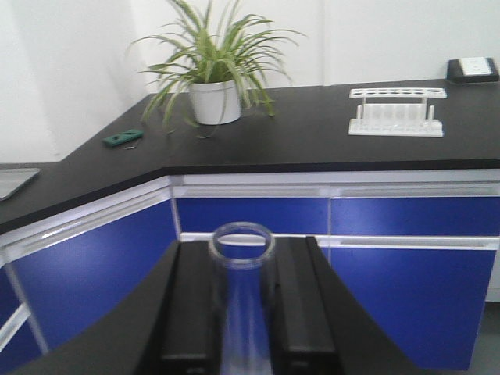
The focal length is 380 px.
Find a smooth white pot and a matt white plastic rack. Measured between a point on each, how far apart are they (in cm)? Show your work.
Smooth white pot: pixel (214, 101), depth ~ 112.1 cm
Matt white plastic rack: pixel (377, 119), depth ~ 99.4 cm
Offset in the image plane ~ 43.4 cm
Depth offset = 112.1 - 99.4 = 12.7 cm
Total distance = sqrt(offset in the image plane**2 + depth offset**2) = sqrt(43.4**2 + 12.7**2) = 45.2 cm
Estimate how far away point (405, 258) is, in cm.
97.4
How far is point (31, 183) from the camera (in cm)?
89.4
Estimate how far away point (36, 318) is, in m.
0.875
